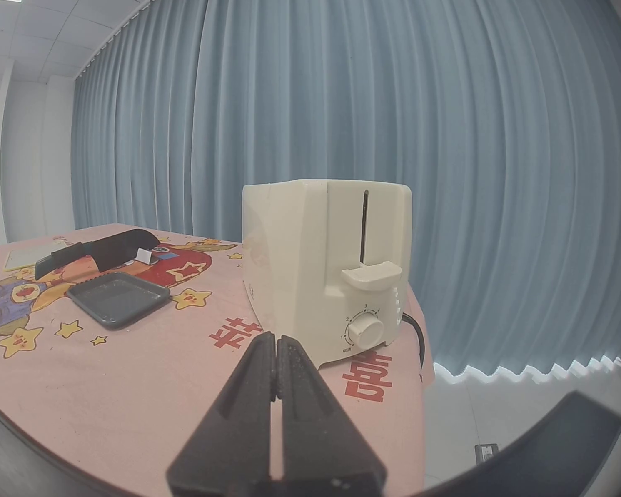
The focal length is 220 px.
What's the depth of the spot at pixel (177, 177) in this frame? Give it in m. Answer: 1.20
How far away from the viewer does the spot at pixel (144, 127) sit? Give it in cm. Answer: 121
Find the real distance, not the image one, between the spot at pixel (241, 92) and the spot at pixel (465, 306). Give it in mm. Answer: 1611
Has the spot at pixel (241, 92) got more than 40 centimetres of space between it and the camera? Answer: yes
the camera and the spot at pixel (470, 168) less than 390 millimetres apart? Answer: no
